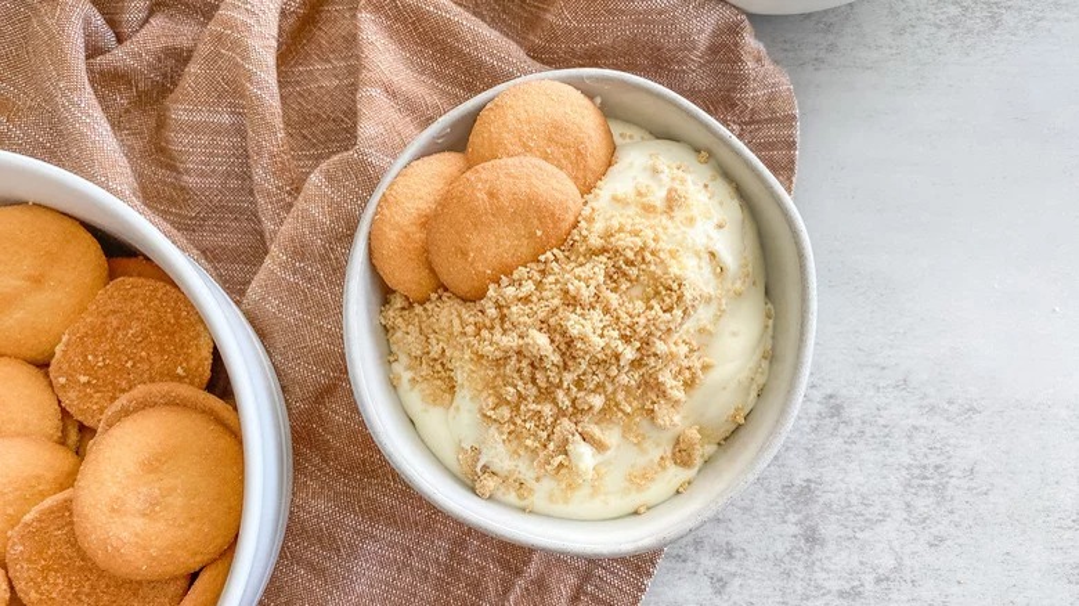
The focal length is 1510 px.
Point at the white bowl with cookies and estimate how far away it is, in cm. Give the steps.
Position in the image: (580, 314)
Edge pixels: (547, 74), (613, 555)
Size in the image = √((613 - 547)² + (555 - 74)²) = 486 px
True size ≈ 12.0 cm
Distance from the camera = focal length × true size / size in the image = 1510 × 12.0 / 486 = 37.3 cm
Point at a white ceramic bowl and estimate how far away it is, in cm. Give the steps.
Position in the image: (726, 460)
Edge pixels: (407, 480), (789, 198)
Size in the image = √((789 - 407)² + (480 - 198)²) = 475 px
True size ≈ 11.8 cm
Distance from the camera = focal length × true size / size in the image = 1510 × 11.8 / 475 = 37.5 cm
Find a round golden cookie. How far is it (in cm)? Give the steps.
Position in the image: (159, 494)
Edge pixels: (96, 562), (223, 425)
Size in the image = √((223 - 96)² + (562 - 425)²) = 187 px
True size ≈ 4.5 cm
Distance from the camera = focal length × true size / size in the image = 1510 × 4.5 / 187 = 36.3 cm
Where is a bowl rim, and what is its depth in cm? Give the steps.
Position in the image: (516, 533)
Edge pixels: (367, 425), (807, 234)
Size in the image = √((807 - 367)² + (425 - 234)²) = 480 px
True size ≈ 11.8 cm
Distance from the camera = focal length × true size / size in the image = 1510 × 11.8 / 480 = 37.1 cm
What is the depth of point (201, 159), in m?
0.437
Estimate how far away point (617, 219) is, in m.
0.367
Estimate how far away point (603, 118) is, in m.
0.393
